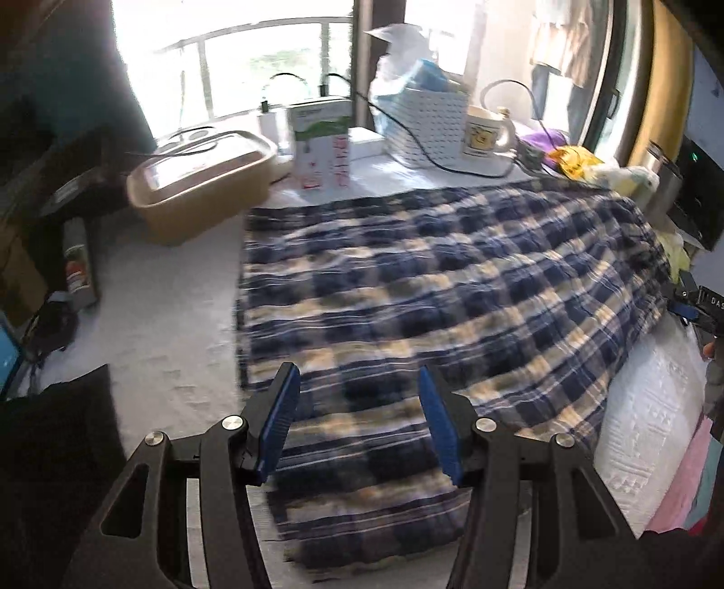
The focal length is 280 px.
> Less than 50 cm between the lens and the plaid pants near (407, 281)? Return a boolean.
True
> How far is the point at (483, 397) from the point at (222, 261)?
About 0.237 m, straight-line.
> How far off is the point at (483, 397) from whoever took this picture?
0.153 m.
